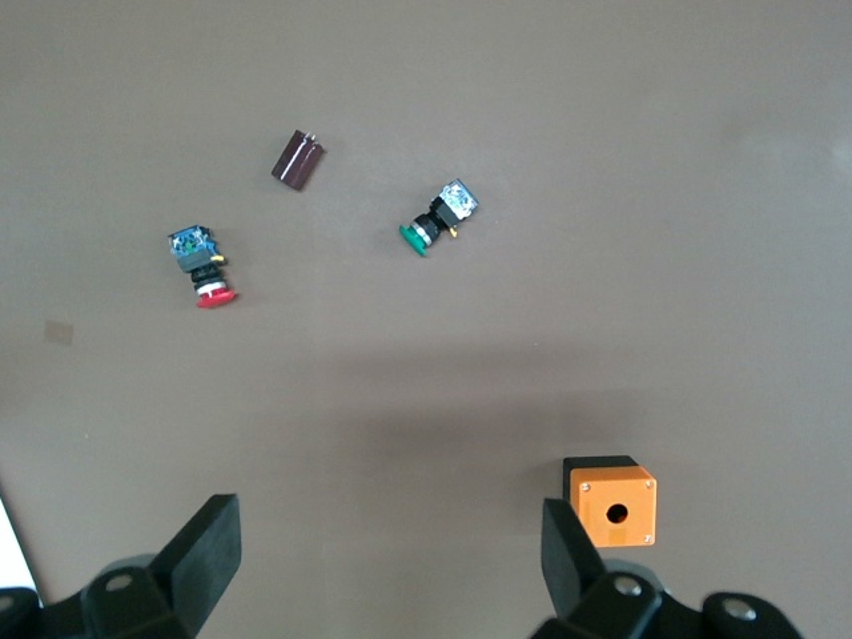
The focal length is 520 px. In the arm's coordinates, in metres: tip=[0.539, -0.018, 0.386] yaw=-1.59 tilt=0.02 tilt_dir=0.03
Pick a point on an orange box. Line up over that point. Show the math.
Orange box: pixel (610, 502)
Spot straight below the gripper: (416, 342)
Gap right in the picture ≈ 0.191 m
Gap up in the picture ≈ -0.156 m
Picture right, in the arm's axes = (cos(yaw), sin(yaw)) = (cos(-1.59), sin(-1.59)) = (-0.019, -1.000)
Picture up, in the arm's axes = (-sin(yaw), cos(yaw)) = (1.000, -0.019)
Move = gap right × picture right + gap up × picture up = 0.191 × (-0.019, -1.000) + (-0.156) × (1.000, -0.019) = (-0.160, -0.188) m
Target = tip + move = (0.539, -0.018) + (-0.160, -0.188) = (0.379, -0.206) m
Distance to move = √((-0.160)² + (-0.188)²) = 0.247 m
Lined up to begin with (within 0.02 m)? 0.247 ≥ 0.02, so no
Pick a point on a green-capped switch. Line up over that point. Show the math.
Green-capped switch: pixel (435, 221)
Spot straight below the gripper: (416, 342)
Gap right in the picture ≈ 0.023 m
Gap up in the picture ≈ 0.124 m
Picture right, in the arm's axes = (cos(yaw), sin(yaw)) = (cos(-1.59), sin(-1.59)) = (-0.019, -1.000)
Picture up, in the arm's axes = (-sin(yaw), cos(yaw)) = (1.000, -0.019)
Move = gap right × picture right + gap up × picture up = 0.023 × (-0.019, -1.000) + 0.124 × (1.000, -0.019) = (0.124, -0.025) m
Target = tip + move = (0.539, -0.018) + (0.124, -0.025) = (0.663, -0.043) m
Distance to move = √(0.124² + (-0.025)²) = 0.126 m
Lined up to begin with (within 0.02 m)? 0.126 ≥ 0.02, so no
